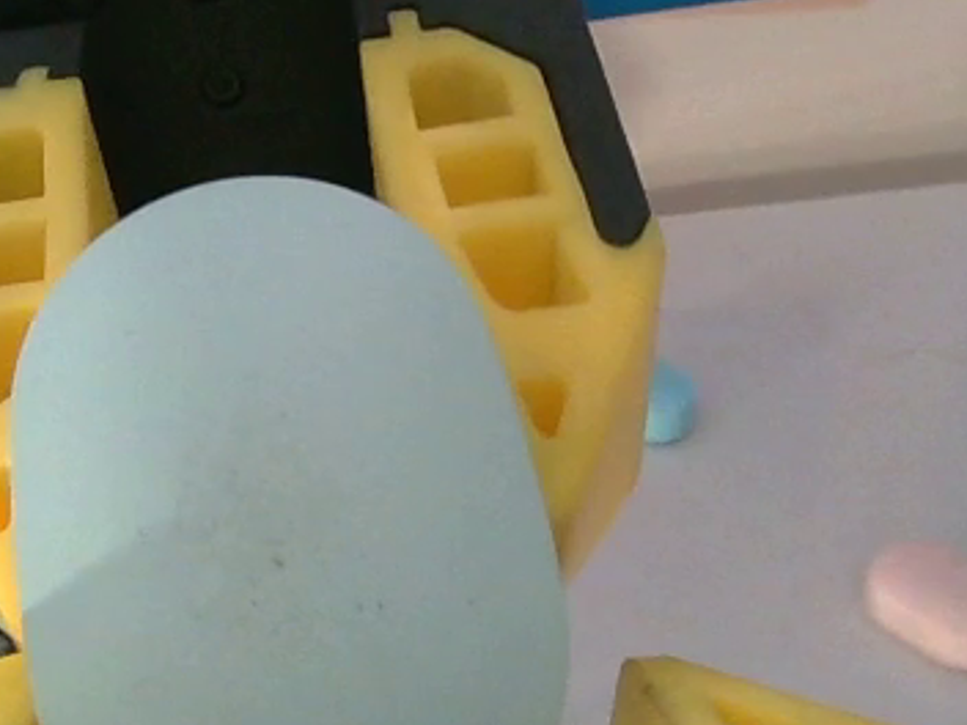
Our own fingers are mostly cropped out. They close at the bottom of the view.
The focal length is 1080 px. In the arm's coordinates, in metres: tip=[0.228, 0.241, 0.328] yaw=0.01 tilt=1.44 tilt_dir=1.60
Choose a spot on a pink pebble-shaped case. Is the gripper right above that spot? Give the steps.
Pink pebble-shaped case: pixel (951, 608)
Where the gripper would land: (361, 708)
Error right in the picture ~ 0.203 m
Error up in the picture ~ 0.236 m
Picture right, in the arm's axes = (cos(yaw), sin(yaw)) = (cos(0.01), sin(0.01)) = (1.000, 0.010)
Picture up, in the arm's axes = (-sin(yaw), cos(yaw)) = (-0.010, 1.000)
Move = error right * picture right + error up * picture up = 0.203 * (1.000, 0.010) + 0.236 * (-0.010, 1.000) = (0.201, 0.238) m
Goal = tip + move = (0.228, 0.241) + (0.201, 0.238) = (0.429, 0.479) m
Distance to move = sqrt(0.201**2 + 0.238**2) = 0.312 m
Lined up (within 0.02 m)? 0.312 >= 0.02, so no
